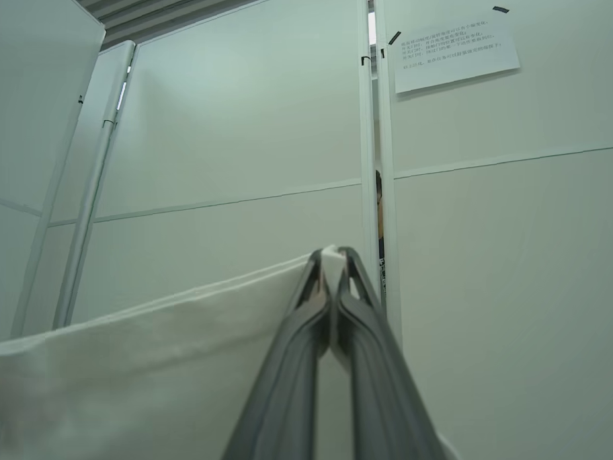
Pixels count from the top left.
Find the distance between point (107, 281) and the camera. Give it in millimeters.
Roughly 815mm
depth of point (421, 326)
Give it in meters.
Roughly 0.547m
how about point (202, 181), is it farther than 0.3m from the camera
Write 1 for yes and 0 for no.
1
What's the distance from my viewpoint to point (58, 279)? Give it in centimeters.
Roughly 85.7cm
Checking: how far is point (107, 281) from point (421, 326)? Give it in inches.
Roughly 28.5in
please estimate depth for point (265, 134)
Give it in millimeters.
Roughly 785mm
